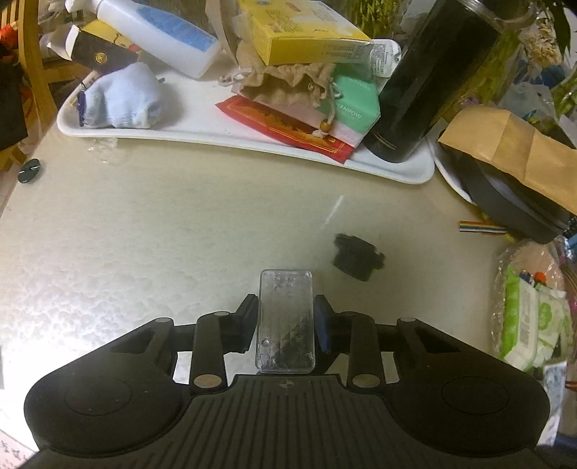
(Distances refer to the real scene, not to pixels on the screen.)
(1) Distance between pixel (388, 196) and pixel (130, 145) please
Solution: about 25.4 cm
(2) Pixel (86, 126) to pixel (274, 70), how far?
Solution: about 18.3 cm
(3) Tell me: pixel (274, 70) or pixel (130, 145), which is nearer the camera?
Solution: pixel (274, 70)
(4) From this vantage point, how far off is pixel (388, 196)?
Solution: about 25.0 cm
(5) is the camera less than 39 cm away from pixel (263, 183)
Return a boolean.
Solution: true
